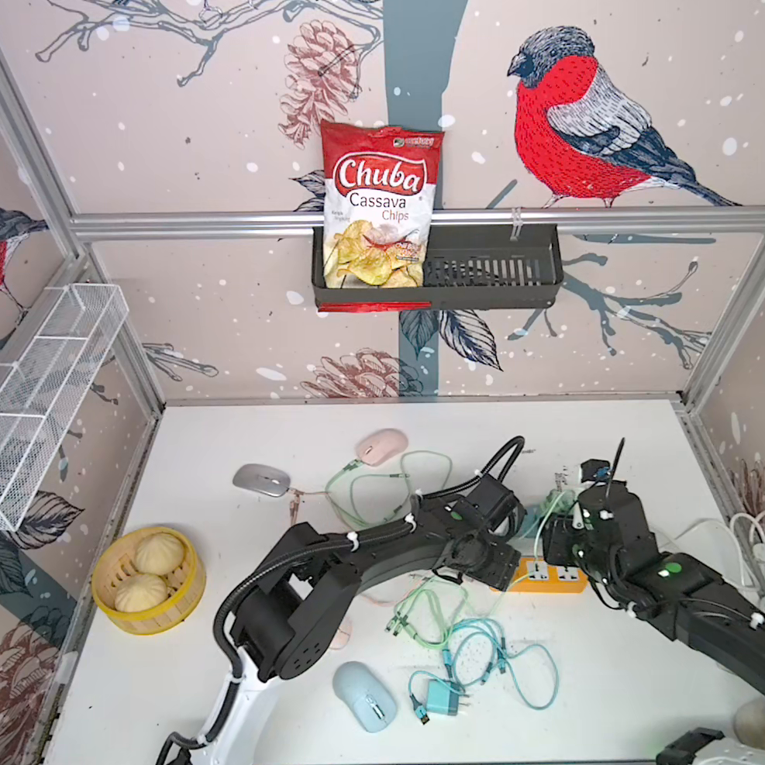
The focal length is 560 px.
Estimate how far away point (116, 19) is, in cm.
76.0
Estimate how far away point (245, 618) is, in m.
0.552
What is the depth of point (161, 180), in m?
0.916
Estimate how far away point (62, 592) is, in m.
0.952
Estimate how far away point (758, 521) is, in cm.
105.6
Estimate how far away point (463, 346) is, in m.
1.195
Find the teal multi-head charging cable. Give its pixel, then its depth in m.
(476, 653), 0.880 m
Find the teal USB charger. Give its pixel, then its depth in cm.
(447, 697), 81.2 cm
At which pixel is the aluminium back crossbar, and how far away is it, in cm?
(83, 224), 94.1 cm
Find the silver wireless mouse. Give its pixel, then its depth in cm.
(269, 480), 108.0 cm
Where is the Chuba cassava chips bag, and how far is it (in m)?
(381, 180), 0.844 m
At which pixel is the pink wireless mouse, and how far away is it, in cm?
(377, 446), 111.5 cm
